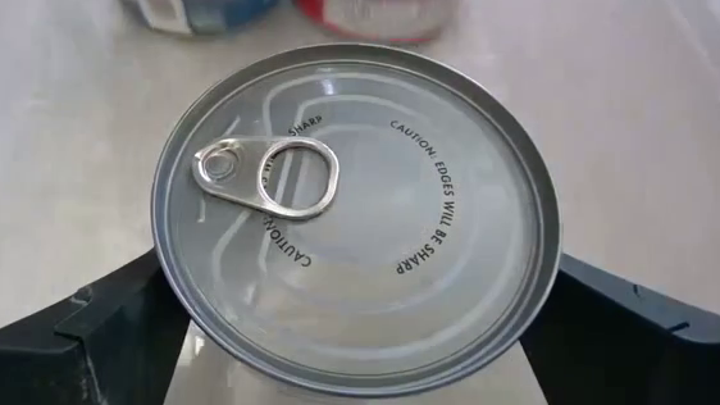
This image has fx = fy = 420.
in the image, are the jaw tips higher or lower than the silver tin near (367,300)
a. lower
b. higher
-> b.
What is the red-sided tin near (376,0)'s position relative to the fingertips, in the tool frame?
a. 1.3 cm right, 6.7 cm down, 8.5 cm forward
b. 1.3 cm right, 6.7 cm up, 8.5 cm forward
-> b.
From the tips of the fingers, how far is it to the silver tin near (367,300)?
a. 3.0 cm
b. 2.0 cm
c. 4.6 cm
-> a.
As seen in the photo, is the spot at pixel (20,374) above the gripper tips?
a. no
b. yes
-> a.
